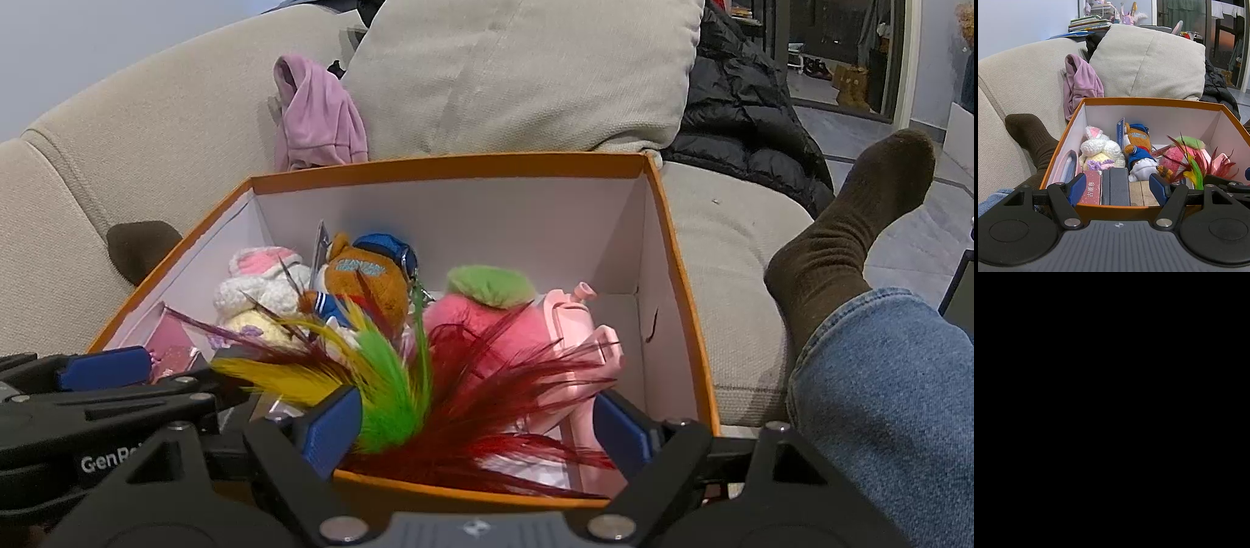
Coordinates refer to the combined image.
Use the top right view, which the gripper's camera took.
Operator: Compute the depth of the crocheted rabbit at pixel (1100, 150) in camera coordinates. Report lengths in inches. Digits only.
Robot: 9.6
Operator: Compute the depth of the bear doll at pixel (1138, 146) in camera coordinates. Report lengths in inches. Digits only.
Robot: 10.2
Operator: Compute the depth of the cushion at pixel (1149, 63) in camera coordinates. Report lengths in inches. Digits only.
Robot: 18.4
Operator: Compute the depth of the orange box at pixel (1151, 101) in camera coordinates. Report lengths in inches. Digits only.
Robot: 11.1
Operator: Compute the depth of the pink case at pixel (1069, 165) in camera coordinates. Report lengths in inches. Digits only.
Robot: 7.2
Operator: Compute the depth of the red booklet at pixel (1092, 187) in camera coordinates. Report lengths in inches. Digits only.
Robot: 6.5
